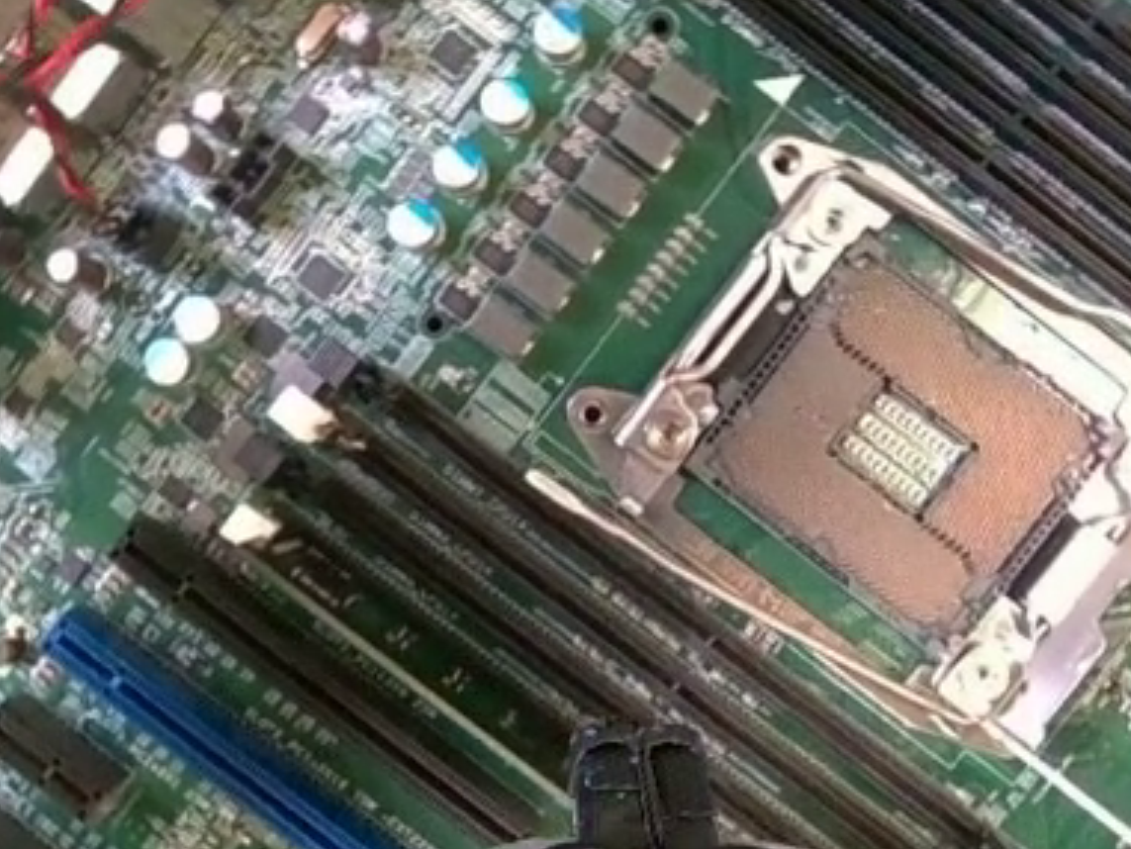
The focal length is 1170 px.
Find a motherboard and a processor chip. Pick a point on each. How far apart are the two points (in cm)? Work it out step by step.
Motherboard: at (621, 289), depth: about 20.8 cm
Processor chip: at (892, 437), depth: about 20.7 cm
Gap across the image: about 5.5 cm
Depth gap = 20.8 - 20.7 = 0.1 cm
Straight-line distance = sqrt(gap across the image^2 + depth gap^2) = sqrt(5.5^2 + 0.1^2) = 5.5 cm
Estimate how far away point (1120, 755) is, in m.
0.21
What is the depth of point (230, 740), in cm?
20.4
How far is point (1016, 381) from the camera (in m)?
0.20
